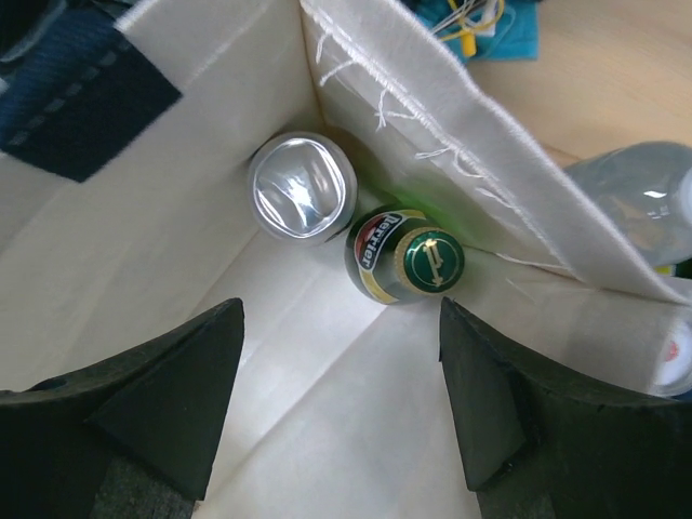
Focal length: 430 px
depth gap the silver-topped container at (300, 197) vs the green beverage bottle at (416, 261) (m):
0.035
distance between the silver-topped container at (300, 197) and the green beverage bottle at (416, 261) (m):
0.069
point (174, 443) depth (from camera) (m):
0.094
